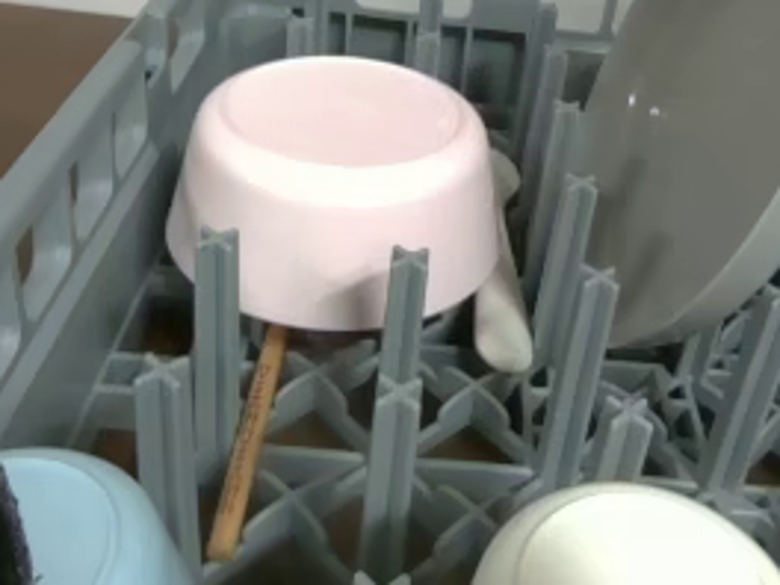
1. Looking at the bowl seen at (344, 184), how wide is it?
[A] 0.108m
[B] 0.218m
[A] 0.108m
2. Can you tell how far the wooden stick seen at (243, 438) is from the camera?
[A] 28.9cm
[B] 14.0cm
[A] 28.9cm
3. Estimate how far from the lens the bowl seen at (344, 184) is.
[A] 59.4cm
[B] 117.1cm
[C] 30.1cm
[C] 30.1cm
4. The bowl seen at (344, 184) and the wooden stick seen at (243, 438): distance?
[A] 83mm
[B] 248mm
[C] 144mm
[A] 83mm
